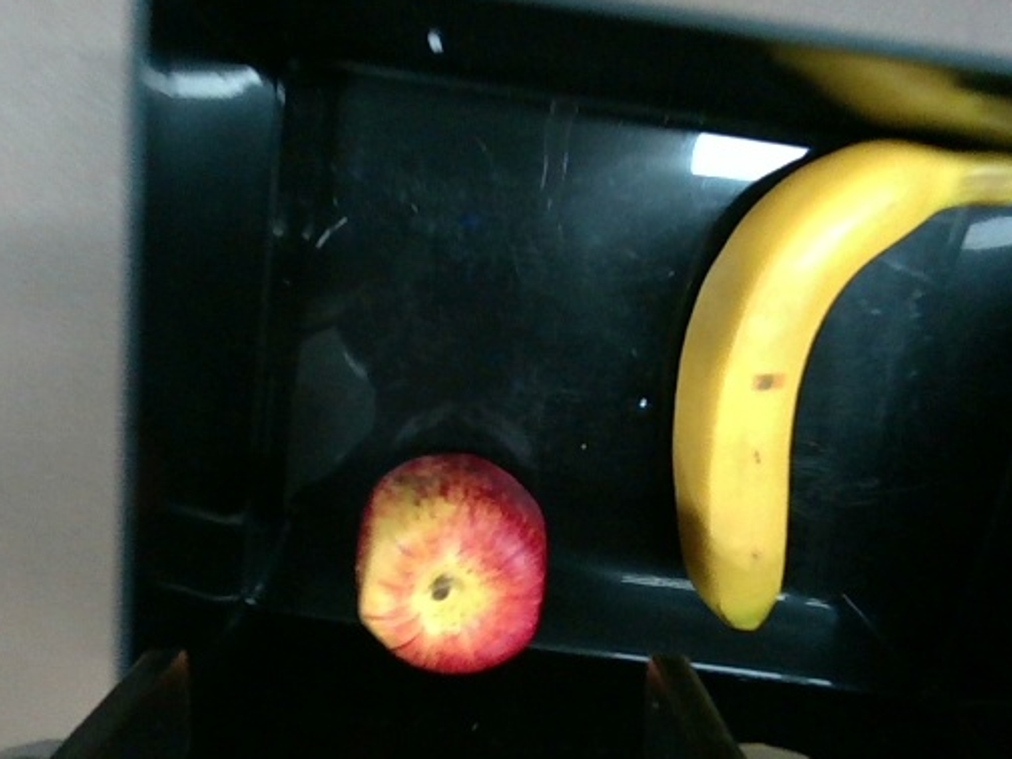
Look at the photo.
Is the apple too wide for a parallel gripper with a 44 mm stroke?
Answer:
yes
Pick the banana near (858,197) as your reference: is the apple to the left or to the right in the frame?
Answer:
left
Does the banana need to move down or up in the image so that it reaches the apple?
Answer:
down
